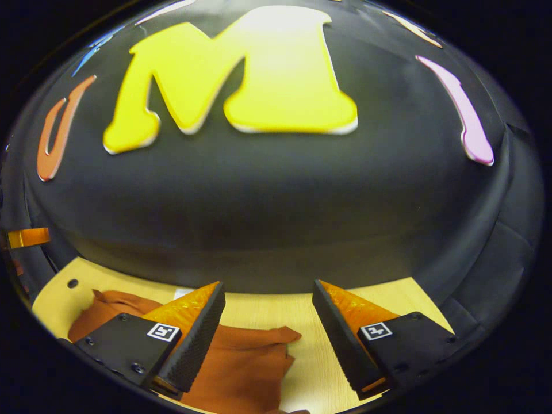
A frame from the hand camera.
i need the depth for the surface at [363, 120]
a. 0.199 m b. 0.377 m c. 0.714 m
a
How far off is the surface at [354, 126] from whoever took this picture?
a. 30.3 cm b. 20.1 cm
b
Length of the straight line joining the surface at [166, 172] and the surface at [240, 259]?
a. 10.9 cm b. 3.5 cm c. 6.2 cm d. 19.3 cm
d
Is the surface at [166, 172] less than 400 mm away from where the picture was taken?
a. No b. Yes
b
